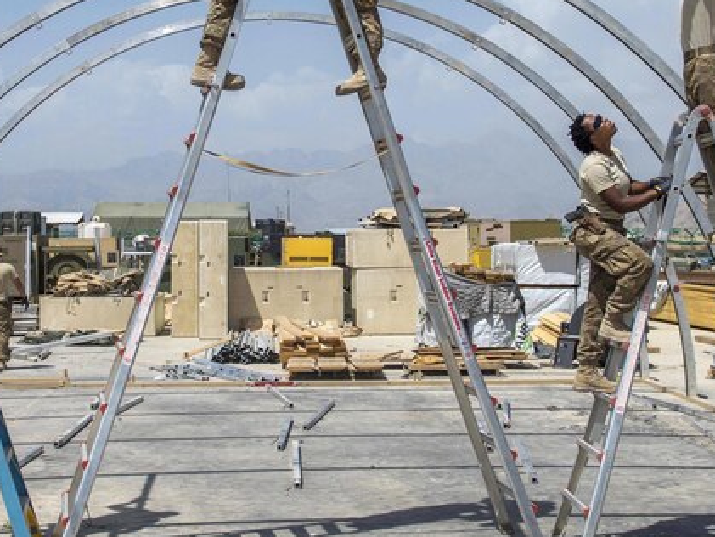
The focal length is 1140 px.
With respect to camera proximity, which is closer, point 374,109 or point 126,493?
point 374,109

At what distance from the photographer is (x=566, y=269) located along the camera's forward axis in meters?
20.2

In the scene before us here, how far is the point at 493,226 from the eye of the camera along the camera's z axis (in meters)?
27.2

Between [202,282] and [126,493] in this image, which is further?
[202,282]

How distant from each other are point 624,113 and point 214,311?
32.5ft

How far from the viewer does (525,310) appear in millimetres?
19807

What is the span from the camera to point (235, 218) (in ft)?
103

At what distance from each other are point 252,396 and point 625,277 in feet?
24.9

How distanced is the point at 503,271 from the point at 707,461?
12.2 metres

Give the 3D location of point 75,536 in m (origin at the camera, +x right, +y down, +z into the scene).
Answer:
(-1.47, 1.38, 6.03)

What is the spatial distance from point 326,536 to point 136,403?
19.4ft

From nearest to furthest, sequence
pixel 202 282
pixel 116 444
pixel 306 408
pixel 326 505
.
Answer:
pixel 326 505
pixel 116 444
pixel 306 408
pixel 202 282

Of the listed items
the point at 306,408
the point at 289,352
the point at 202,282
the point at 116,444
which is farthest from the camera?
the point at 202,282

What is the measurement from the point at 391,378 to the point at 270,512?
8111 mm

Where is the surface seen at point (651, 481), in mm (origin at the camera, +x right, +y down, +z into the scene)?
(2147, 1543, 8557)

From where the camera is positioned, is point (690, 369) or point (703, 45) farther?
point (690, 369)

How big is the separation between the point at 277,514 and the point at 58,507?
152 cm

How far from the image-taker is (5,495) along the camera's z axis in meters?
6.33

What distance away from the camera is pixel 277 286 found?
22041 mm

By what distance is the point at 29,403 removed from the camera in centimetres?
1284

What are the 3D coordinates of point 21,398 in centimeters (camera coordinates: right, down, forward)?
(-391, 149, 1328)

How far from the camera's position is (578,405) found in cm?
1310

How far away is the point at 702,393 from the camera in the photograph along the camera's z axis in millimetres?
13972
